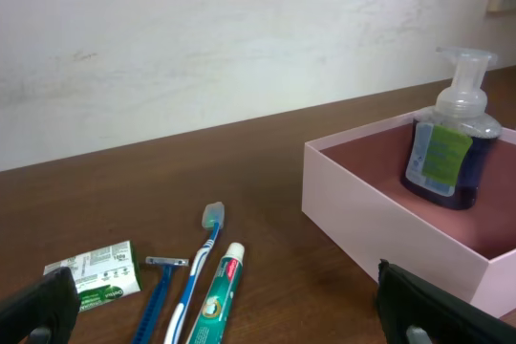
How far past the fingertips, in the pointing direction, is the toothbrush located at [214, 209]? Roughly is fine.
25 centimeters.
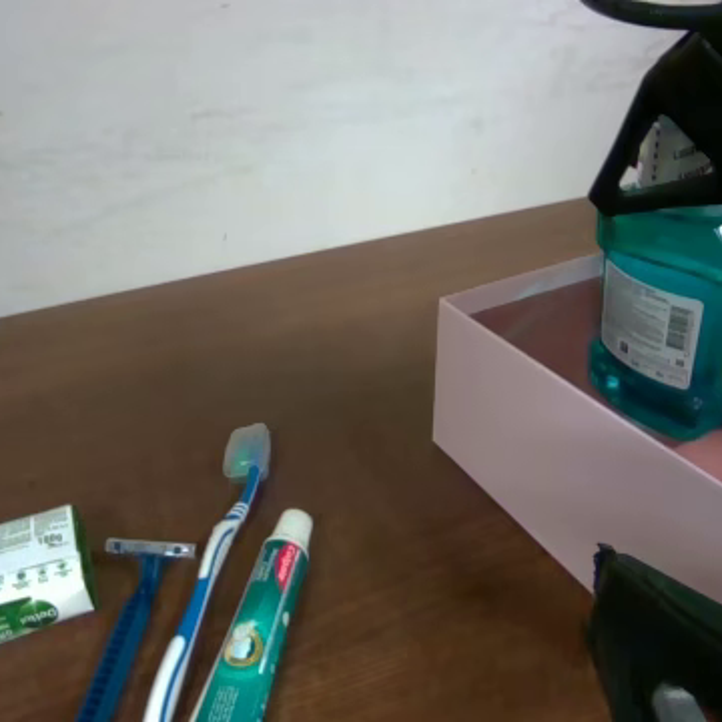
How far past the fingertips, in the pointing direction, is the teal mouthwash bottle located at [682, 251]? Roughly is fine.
23 centimeters.
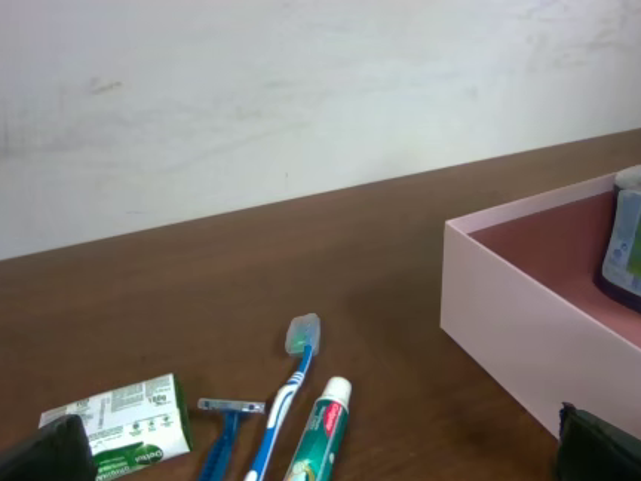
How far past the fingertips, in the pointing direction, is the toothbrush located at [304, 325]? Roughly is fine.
25 centimeters.
